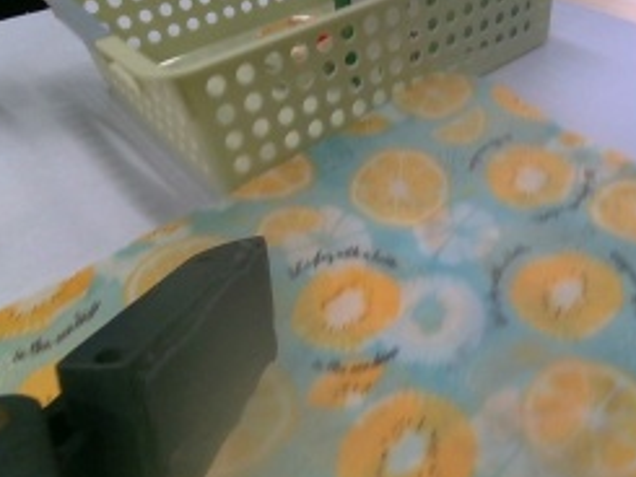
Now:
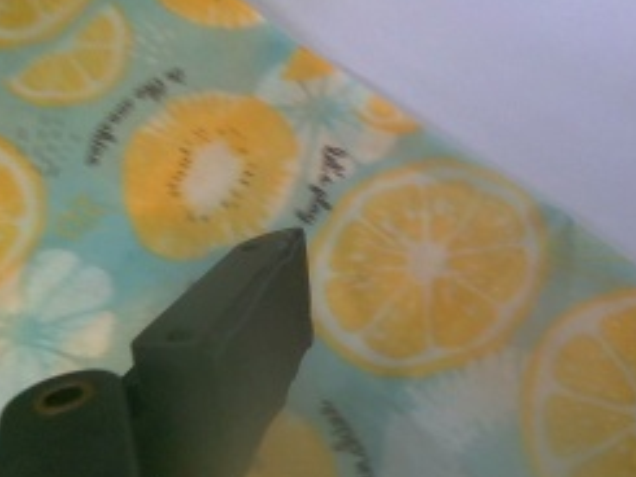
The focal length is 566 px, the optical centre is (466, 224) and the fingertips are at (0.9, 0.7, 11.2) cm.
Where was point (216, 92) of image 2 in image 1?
[526, 145]
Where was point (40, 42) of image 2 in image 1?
[444, 119]
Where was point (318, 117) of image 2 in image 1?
[580, 158]
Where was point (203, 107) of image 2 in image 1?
[520, 152]
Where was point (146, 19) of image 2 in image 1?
[493, 112]
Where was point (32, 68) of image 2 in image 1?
[441, 129]
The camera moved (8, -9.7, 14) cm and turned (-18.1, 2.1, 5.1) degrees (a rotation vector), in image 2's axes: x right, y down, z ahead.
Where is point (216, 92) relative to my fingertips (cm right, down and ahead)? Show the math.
Same point in image 1: (526, 145)
Lens distortion: small
Without the rotation = (526, 145) rotated by (18.1, -2.1, -5.1) degrees = (494, -57)
Shift in x = 494 − 216 = 278 px
Pixels from centre = 494 − 466 = 28 px
Depth = (focal length × move right − pixels from centre × move ahead) ÷ shift = (566 × 8 − 28 × 14) ÷ 278 = (4528 − 392) ÷ 278 = 4136 ÷ 278 = 14.9 cm
Right of the camera = (x − centre x) × depth ÷ focal length = (216 − 466) × 14.9 ÷ 566 = -6.6 cm
Down from the camera = (y − centre y) × depth ÷ focal length = (92 − 224) × 14.9 ÷ 566 = -3.5 cm
From the fingertips = (right, down, depth) − fingertips = (-6.6, -3.5, 14.9) − (0.9, 0.7, 11.2) = (-7.5, -4.2, 3.7) cm
Between the fingers? no
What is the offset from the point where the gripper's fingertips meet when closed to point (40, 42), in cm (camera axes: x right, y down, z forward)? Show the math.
Same point in image 1: (444, 119)
Lens distortion: small
Without the rotation = (444, 119) rotated by (18.1, -2.1, -5.1) degrees = (400, -81)
Shift in x = 400 − 40 = 360 px
Pixels from centre = 400 − 466 = -66 px
Depth = (focal length × move right − pixels from centre × move ahead) ÷ shift = (566 × 8 − (-66) × 14) ÷ 360 = (4528 − (-924)) ÷ 360 = 5452 ÷ 360 = 15.1 cm
Right of the camera = (x − centre x) × depth ÷ focal length = (40 − 466) × 15.1 ÷ 566 = -11.4 cm
Down from the camera = (y − centre y) × depth ÷ focal length = (42 − 224) × 15.1 ÷ 566 = -4.9 cm
From the fingertips = (right, down, depth) − fingertips = (-11.4, -4.9, 15.1) − (0.9, 0.7, 11.2) = (-12.3, -5.6, 3.9) cm
Between the fingers? no
